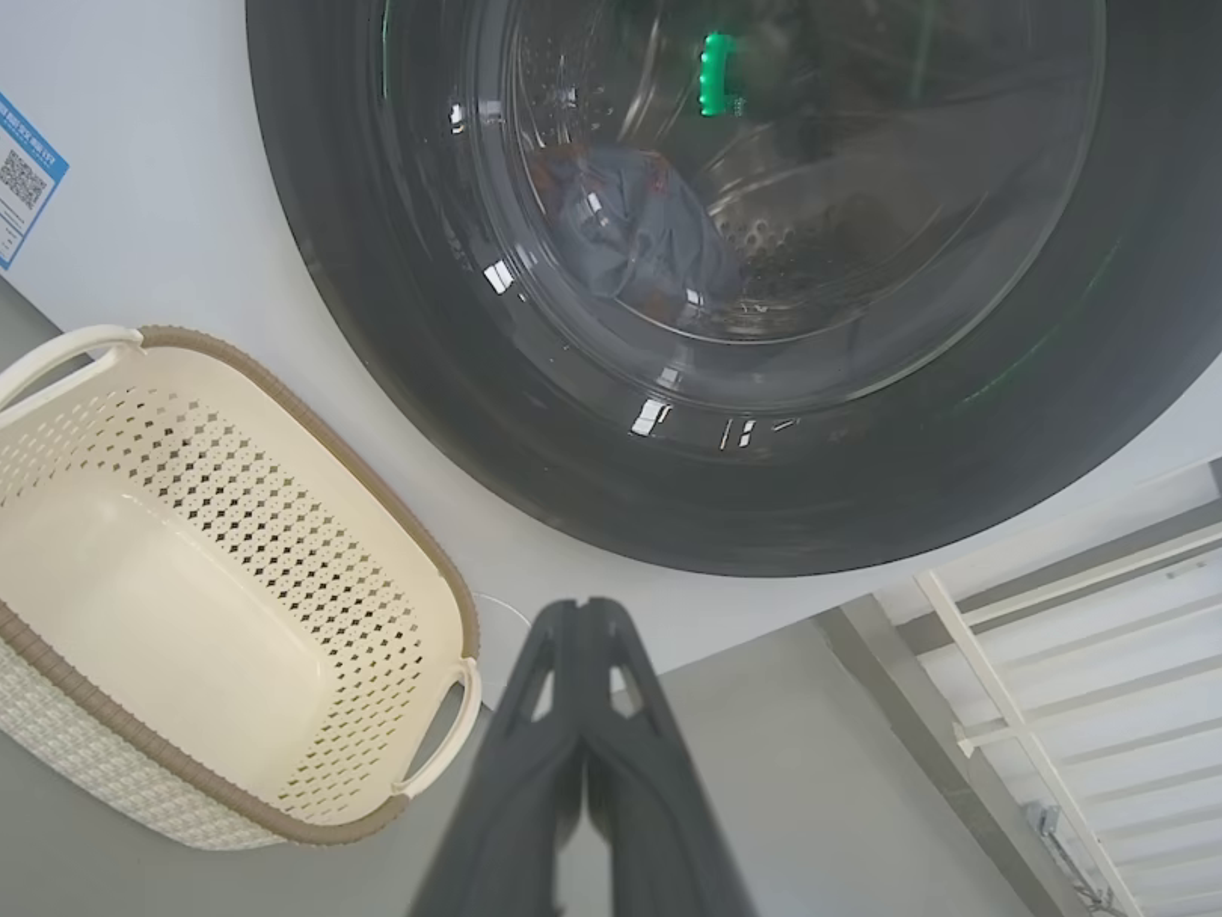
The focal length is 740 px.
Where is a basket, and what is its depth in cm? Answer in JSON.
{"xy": [190, 613], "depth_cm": 51.0}
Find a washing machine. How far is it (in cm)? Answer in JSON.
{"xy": [552, 251], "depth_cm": 46.5}
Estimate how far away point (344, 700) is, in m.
0.537
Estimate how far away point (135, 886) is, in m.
0.401
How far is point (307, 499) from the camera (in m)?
0.519
